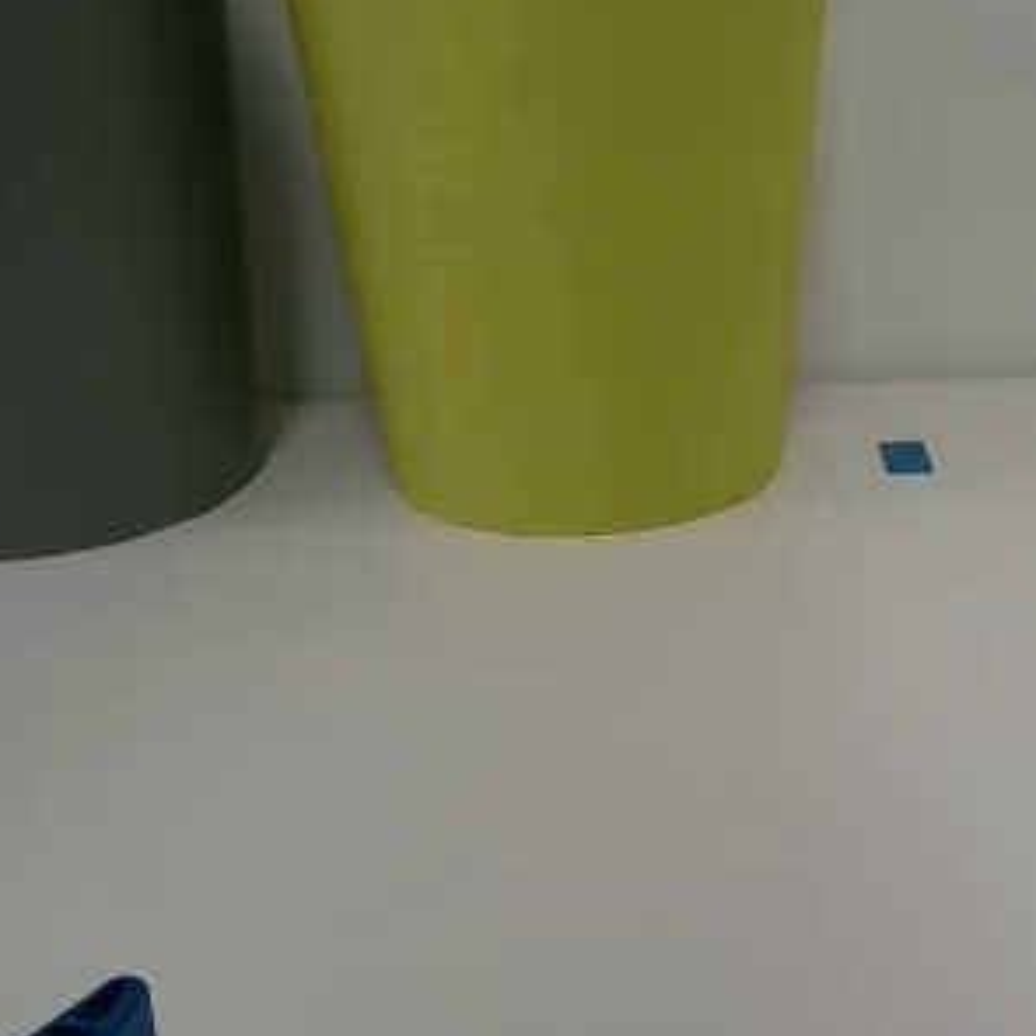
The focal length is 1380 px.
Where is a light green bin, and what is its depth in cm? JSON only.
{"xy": [565, 145], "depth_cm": 43.3}
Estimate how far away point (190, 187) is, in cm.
48.5
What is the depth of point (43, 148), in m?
0.438
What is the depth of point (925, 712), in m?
0.382
